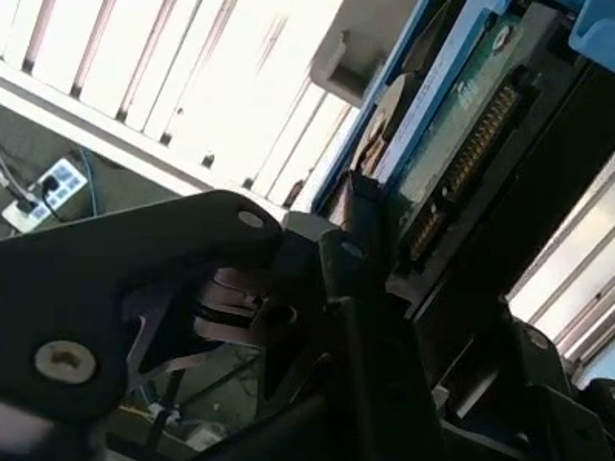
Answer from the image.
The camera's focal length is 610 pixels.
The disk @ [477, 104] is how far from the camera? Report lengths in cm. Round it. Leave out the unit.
12
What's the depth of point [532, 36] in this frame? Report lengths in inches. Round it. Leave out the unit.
4
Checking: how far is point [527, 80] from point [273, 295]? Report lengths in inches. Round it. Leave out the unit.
2
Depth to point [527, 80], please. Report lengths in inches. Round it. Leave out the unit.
4
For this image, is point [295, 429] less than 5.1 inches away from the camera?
Yep.
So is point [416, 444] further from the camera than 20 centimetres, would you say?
Nope.
